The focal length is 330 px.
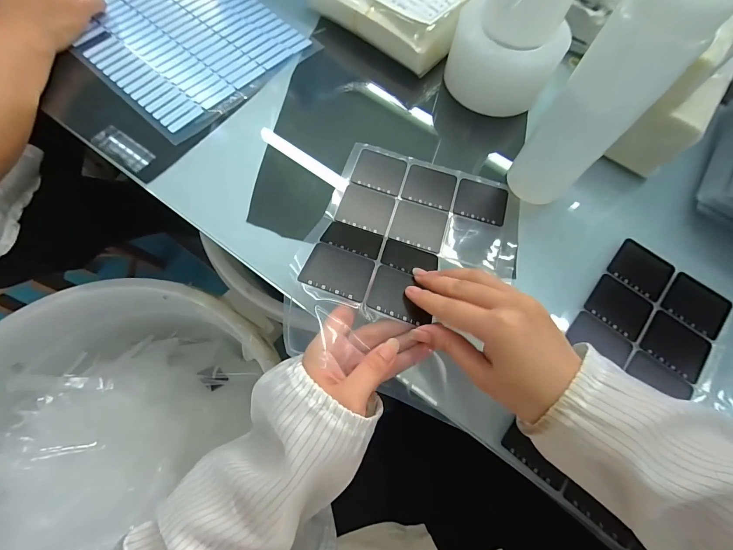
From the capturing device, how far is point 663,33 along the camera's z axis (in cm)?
22.2

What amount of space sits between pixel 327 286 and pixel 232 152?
22.7 cm

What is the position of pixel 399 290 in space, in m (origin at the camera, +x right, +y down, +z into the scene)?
(0.028, 0.013, 0.288)

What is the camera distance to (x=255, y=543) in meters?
0.23

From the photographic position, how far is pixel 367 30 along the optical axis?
43.4cm

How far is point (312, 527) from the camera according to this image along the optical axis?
0.36m

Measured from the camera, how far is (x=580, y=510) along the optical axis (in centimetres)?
26.6

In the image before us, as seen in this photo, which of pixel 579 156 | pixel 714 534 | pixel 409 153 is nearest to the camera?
pixel 714 534

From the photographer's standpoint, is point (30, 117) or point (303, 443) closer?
point (303, 443)

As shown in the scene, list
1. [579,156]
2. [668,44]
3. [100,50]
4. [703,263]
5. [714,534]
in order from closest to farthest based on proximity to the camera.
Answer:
[714,534] → [668,44] → [579,156] → [703,263] → [100,50]

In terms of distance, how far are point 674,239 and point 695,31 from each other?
25.6 cm

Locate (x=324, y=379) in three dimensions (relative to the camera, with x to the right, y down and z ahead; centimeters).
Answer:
(-3.0, 7.5, 23.7)

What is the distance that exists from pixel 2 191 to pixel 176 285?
322 millimetres

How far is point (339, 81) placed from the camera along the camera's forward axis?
625 millimetres

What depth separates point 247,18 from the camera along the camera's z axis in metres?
0.46

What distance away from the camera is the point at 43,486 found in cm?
43.6

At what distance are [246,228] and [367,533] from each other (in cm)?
34.8

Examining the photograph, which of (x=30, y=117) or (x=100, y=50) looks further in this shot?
(x=100, y=50)

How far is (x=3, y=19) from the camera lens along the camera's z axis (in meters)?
0.36

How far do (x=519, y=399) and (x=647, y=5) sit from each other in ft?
0.89

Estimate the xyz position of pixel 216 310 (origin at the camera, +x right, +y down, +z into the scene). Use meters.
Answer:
(-0.235, 0.055, 0.519)

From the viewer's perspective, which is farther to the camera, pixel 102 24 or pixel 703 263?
pixel 102 24
